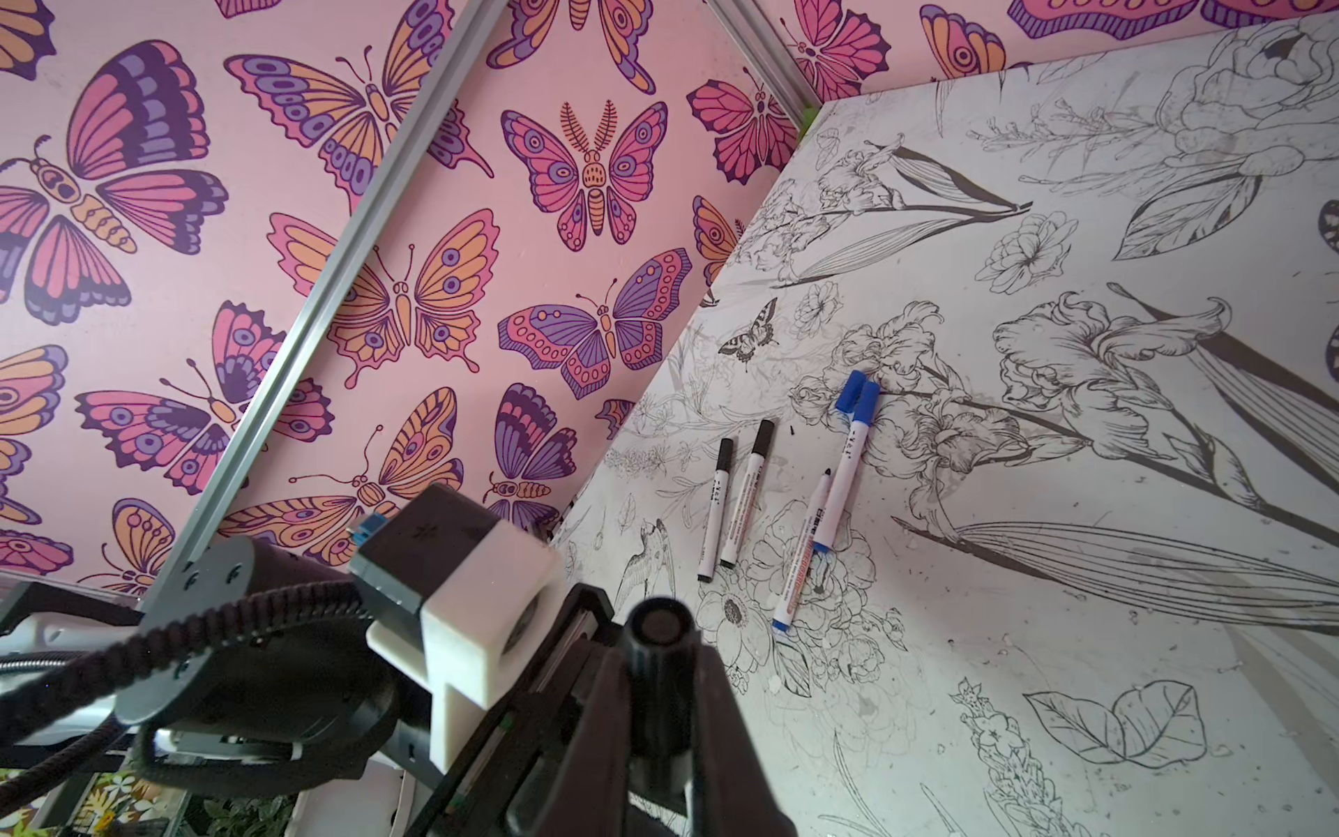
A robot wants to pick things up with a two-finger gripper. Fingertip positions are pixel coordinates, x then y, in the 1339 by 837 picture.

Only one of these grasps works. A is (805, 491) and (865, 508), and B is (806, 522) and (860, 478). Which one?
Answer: A

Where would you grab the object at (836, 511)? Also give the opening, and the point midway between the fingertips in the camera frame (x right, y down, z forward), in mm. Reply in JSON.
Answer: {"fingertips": [[808, 493], [860, 506]], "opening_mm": 48, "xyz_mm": [143, 70, 383]}

